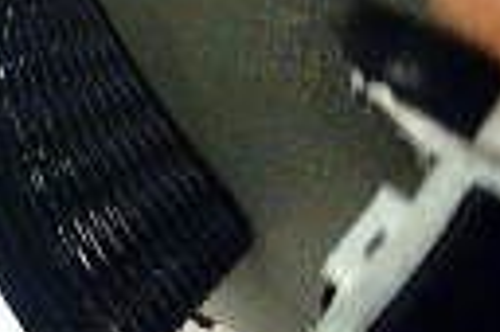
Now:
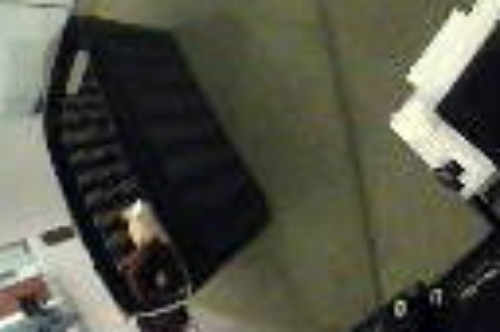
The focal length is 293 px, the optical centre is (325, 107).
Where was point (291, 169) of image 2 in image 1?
[269, 147]
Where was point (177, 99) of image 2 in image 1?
[68, 50]
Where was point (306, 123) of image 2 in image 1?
[281, 44]
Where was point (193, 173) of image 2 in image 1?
[79, 182]
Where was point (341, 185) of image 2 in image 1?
[376, 175]
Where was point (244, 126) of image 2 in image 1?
[182, 76]
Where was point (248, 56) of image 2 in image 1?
out of view
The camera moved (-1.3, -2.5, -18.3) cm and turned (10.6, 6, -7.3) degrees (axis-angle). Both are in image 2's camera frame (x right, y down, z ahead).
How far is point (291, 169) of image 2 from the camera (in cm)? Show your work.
Match in image 1: (269, 147)
Lens distortion: small
With the camera's turn undone = (269, 147) rotated by (-10.6, -6, 7.3) degrees = (225, 196)
Disparity in x = 225 − 291 = -66 px
Pixels from centre = 225 − 325 = -100 px
Depth = (focal length × move right − pixels from centre × move ahead) ÷ disparity = (293 × (-1.3) − (-100) × (-18.3)) ÷ (-66) = (-380.9 − 1830) ÷ (-66) = -2210.9 ÷ (-66) = 33.5 cm
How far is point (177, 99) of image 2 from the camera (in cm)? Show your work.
Match in image 1: (68, 50)
Lens distortion: too large to triangulate
Depth by eye ≈ 33.2 cm
